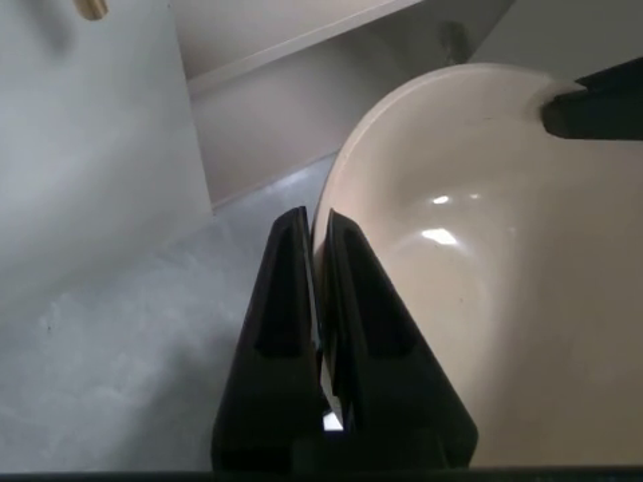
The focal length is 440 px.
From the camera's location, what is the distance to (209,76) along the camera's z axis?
1.067 ft

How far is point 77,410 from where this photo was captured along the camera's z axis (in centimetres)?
59.7

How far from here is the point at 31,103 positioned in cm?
21.1

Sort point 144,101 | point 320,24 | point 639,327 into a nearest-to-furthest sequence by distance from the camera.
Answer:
point 639,327, point 144,101, point 320,24

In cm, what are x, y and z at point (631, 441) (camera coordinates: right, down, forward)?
(9.5, 6.2, 14.2)

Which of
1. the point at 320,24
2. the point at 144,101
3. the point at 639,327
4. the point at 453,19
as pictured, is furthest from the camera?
the point at 453,19

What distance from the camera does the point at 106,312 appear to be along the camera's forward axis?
24.91 inches

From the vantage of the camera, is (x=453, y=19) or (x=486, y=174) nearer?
(x=486, y=174)

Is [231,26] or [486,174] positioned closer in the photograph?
[486,174]

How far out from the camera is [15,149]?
23.5 cm

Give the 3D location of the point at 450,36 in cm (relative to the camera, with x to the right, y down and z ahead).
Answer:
(16.5, -26.5, 58.2)

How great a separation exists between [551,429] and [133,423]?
61.4 centimetres

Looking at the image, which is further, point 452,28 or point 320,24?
point 452,28

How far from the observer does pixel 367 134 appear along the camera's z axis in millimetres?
127

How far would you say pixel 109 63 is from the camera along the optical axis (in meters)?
0.218

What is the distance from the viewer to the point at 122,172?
0.332 meters

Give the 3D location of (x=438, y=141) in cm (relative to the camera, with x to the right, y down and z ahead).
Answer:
(4.0, -3.5, 15.7)

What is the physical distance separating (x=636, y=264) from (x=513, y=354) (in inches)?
2.06

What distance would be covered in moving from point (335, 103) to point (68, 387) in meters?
0.570

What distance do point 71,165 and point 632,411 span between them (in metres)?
0.319

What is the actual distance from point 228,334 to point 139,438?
0.196 meters

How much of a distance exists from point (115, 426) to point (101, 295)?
194 millimetres

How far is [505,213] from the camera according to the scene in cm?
17.8
